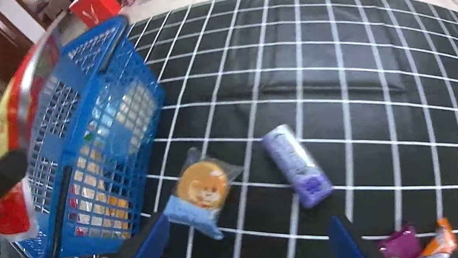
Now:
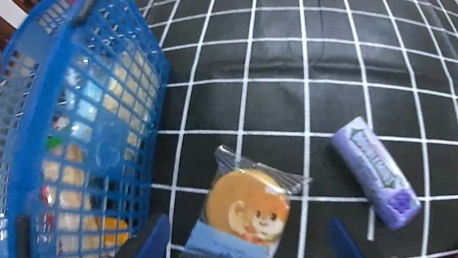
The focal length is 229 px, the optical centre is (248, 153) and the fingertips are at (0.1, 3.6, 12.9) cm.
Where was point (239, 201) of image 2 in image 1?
[195, 180]
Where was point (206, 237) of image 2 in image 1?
[175, 205]
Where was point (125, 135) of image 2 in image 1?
[130, 138]
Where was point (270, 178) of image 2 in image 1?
[216, 167]
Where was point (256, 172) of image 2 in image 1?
[209, 163]
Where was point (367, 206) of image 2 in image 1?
[291, 190]
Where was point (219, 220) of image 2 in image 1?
[183, 194]
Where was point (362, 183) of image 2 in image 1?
[284, 172]
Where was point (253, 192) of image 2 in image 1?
[203, 175]
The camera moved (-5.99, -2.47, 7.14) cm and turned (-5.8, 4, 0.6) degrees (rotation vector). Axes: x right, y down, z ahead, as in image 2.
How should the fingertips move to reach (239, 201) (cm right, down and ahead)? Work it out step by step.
Match in image 1: (195, 180)
Lens distortion: small
Corrected for the turn = (195, 180) rotated by (5.8, -4, -0.6) degrees = (178, 158)
Shift in x = 178 - 239 = -61 px
Pixels from centre = 178 - 248 = -70 px
Depth = (focal length * move right - pixels from centre * move ahead) / shift = (229 * (-5.99) - (-70) * 7.14) / (-61) = (-1371.71 - (-499.8)) / (-61) = -871.91 / (-61) = 14.3 cm
Right of the camera = (x - centre x) * depth / focal length = (239 - 248) * 14.3 / 229 = -0.6 cm
Down from the camera = (y - centre y) * depth / focal length = (201 - 153) * 14.3 / 229 = 3.0 cm
From the fingertips = (right, down, depth) - fingertips = (-0.6, 3.0, 14.3) - (0.1, 3.6, 12.9) = (-0.7, -0.6, 1.4) cm
Is that point where the fingertips would close? maybe
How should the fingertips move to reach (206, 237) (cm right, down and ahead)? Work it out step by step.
Match in image 1: (175, 205)
Lens distortion: small
Corrected for the turn = (175, 205) rotated by (5.8, -4, -0.6) degrees = (159, 183)
Shift in y = 183 - 237 = -54 px
Pixels from centre = 183 - 153 = 30 px
Depth = (focal length * move down - pixels from centre * move ahead) / shift = (229 * (-2.47) - 30 * 7.14) / (-54) = (-565.63 - 214.2) / (-54) = -779.83 / (-54) = 14.4 cm
Right of the camera ≈ -2.8 cm
Down from the camera ≈ 5.6 cm
From the fingertips = (right, down, depth) - fingertips = (-2.8, 5.6, 14.4) - (0.1, 3.6, 12.9) = (-2.9, 2.0, 1.5) cm
Is that point where the fingertips would close? no
